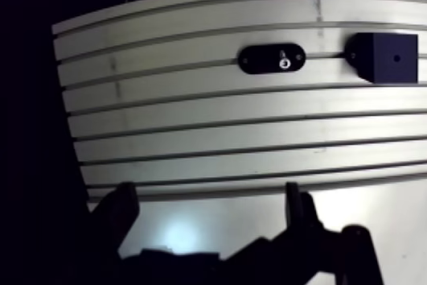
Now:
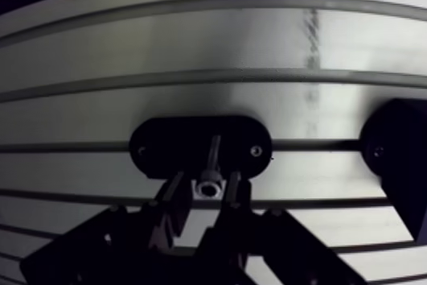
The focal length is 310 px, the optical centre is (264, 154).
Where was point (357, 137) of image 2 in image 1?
[343, 50]
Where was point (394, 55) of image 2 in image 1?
[354, 13]
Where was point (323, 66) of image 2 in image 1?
[324, 20]
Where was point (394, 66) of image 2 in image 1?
[355, 18]
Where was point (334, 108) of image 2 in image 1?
[330, 38]
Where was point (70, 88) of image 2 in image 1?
[200, 35]
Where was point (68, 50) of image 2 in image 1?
[202, 15]
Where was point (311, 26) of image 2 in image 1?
[317, 4]
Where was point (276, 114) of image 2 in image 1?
[305, 42]
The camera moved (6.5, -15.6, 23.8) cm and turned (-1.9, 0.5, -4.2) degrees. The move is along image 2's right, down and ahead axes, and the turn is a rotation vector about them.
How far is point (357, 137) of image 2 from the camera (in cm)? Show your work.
Match in image 1: (343, 50)
Lens distortion: too large to triangulate
Depth by eye ≈ 21.7 cm
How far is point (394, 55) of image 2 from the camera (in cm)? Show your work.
Match in image 1: (354, 13)
Lens distortion: too large to triangulate
Depth by eye ≈ 19.3 cm
